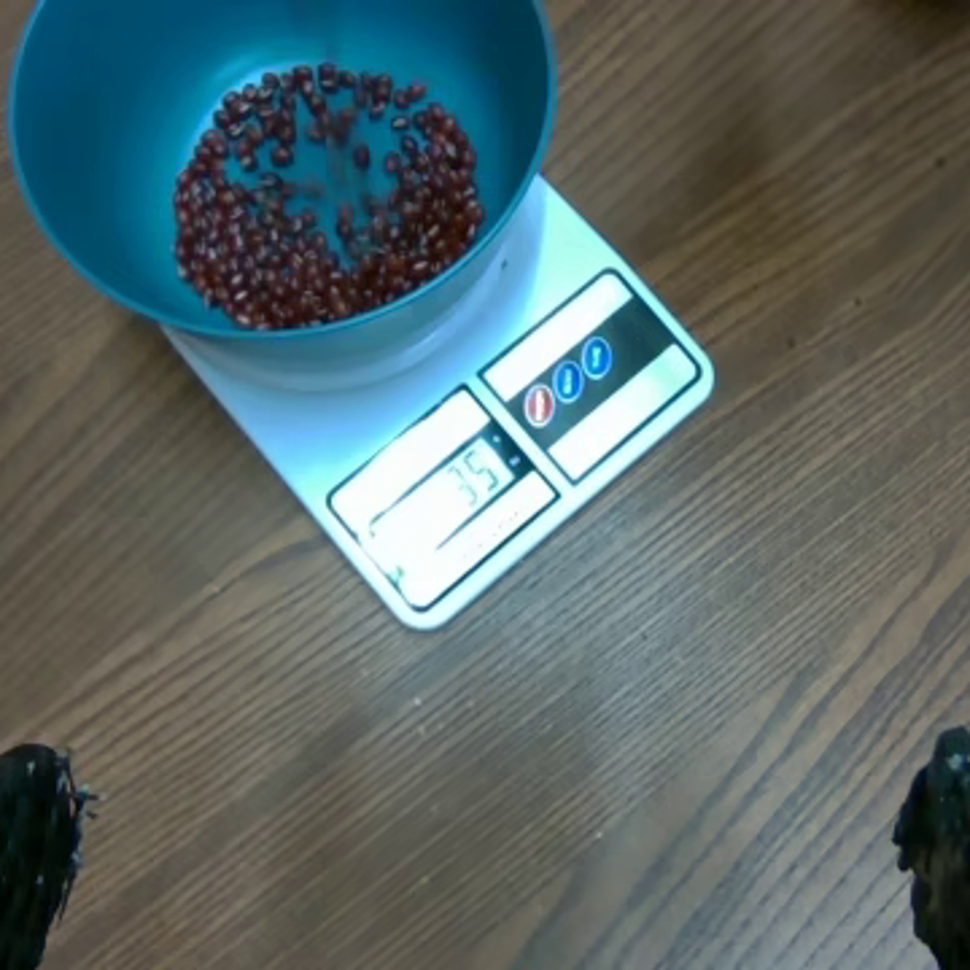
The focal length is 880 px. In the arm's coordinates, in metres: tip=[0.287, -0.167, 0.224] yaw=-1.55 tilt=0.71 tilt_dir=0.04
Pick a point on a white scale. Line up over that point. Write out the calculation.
White scale: pixel (440, 443)
Spot straight below the gripper: (510, 739)
Offset right in the picture ~ -0.027 m
Offset up in the picture ~ 0.106 m
Picture right, in the arm's axes = (cos(yaw), sin(yaw)) = (cos(-1.55), sin(-1.55)) = (0.021, -1.000)
Picture up, in the arm's axes = (-sin(yaw), cos(yaw)) = (1.000, 0.021)
Move = offset right * picture right + offset up * picture up = -0.027 * (0.021, -1.000) + 0.106 * (1.000, 0.021) = (0.105, 0.029) m
Goal = tip + move = (0.287, -0.167) + (0.105, 0.029) = (0.392, -0.138) m
Length of the move = sqrt(0.105**2 + 0.029**2) = 0.109 m
Lined up before the move (within 0.02 m)? 0.109 >= 0.02, so no
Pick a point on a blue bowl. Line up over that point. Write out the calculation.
Blue bowl: pixel (130, 66)
Spot straight below the gripper: (510, 739)
Offset right in the picture ~ -0.135 m
Offset up in the picture ~ 0.228 m
Picture right, in the arm's axes = (cos(yaw), sin(yaw)) = (cos(-1.55), sin(-1.55)) = (0.021, -1.000)
Picture up, in the arm's axes = (-sin(yaw), cos(yaw)) = (1.000, 0.021)
Move = offset right * picture right + offset up * picture up = -0.135 * (0.021, -1.000) + 0.228 * (1.000, 0.021) = (0.225, 0.140) m
Goal = tip + move = (0.287, -0.167) + (0.225, 0.140) = (0.512, -0.027) m
Length of the move = sqrt(0.225**2 + 0.140**2) = 0.265 m
Lined up before the move (within 0.02 m)? 0.265 >= 0.02, so no
